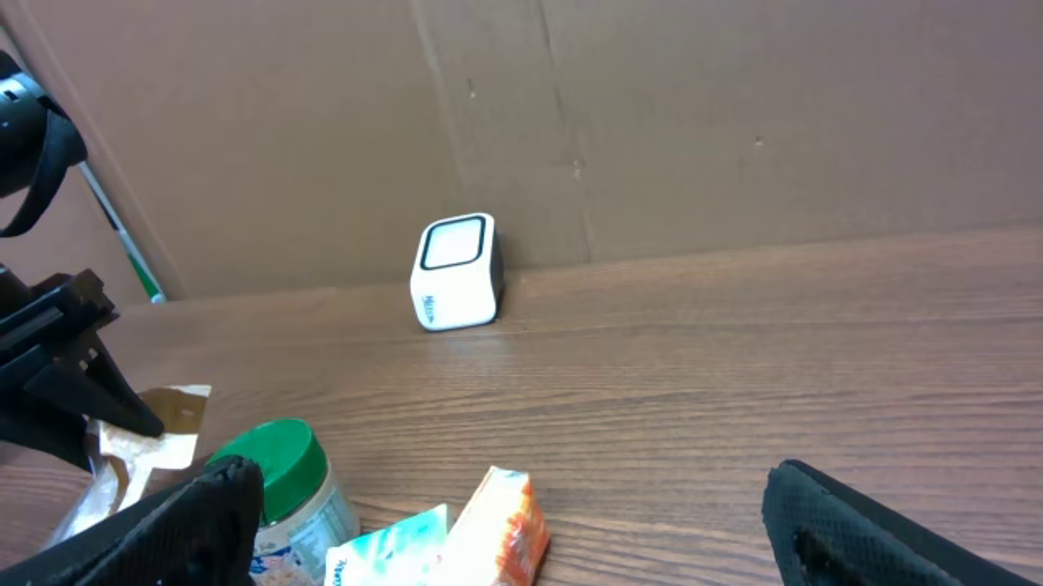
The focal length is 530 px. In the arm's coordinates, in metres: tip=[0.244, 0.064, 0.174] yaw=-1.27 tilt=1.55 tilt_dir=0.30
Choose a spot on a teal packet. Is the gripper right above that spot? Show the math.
Teal packet: at (388, 559)
Where the gripper would land: below the image
Offset right in the image ≈ -0.106 m
Offset up in the image ≈ 0.120 m
Image right, in the arm's axes = (cos(yaw), sin(yaw)) = (cos(-1.27), sin(-1.27)) = (0.296, -0.955)
Image up, in the arm's axes = (-sin(yaw), cos(yaw)) = (0.955, 0.296)
Move = offset right × image right + offset up × image up = -0.106 × (0.296, -0.955) + 0.120 × (0.955, 0.296) = (0.083, 0.137) m
Goal = tip + move = (0.244, 0.064) + (0.083, 0.137) = (0.327, 0.201) m
Length of the move = √(0.083² + 0.137²) = 0.160 m
Lined up (within 0.02 m)? 0.160 ≥ 0.02, so no
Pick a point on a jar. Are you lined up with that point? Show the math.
Jar: at (310, 520)
Where the gripper would land: below the image
Offset right in the image ≈ -0.144 m
Offset up in the image ≈ 0.130 m
Image right, in the arm's axes = (cos(yaw), sin(yaw)) = (cos(-1.27), sin(-1.27)) = (0.296, -0.955)
Image up, in the arm's axes = (-sin(yaw), cos(yaw)) = (0.955, 0.296)
Move = offset right × image right + offset up × image up = -0.144 × (0.296, -0.955) + 0.130 × (0.955, 0.296) = (0.082, 0.176) m
Goal = tip + move = (0.244, 0.064) + (0.082, 0.176) = (0.326, 0.240) m
Length of the move = √(0.082² + 0.176²) = 0.194 m
Lined up (within 0.02 m)? 0.194 ≥ 0.02, so no
